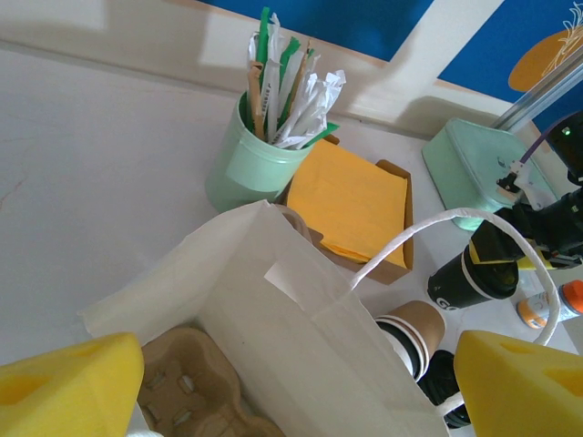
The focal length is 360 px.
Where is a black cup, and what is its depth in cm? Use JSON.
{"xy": [462, 284], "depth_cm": 52.0}
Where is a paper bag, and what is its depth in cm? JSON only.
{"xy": [316, 366], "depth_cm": 25.6}
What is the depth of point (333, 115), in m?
0.749
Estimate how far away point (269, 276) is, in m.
0.232
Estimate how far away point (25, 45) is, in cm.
53.4
